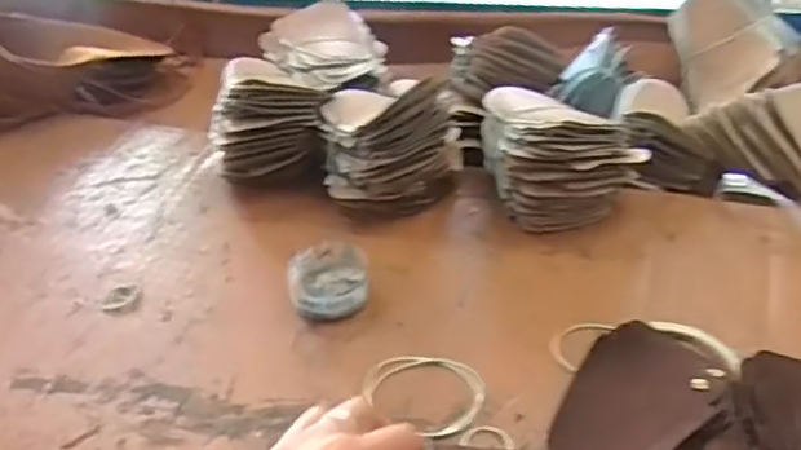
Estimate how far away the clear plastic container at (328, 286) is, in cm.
60.4
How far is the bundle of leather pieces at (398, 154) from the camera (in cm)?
70.2
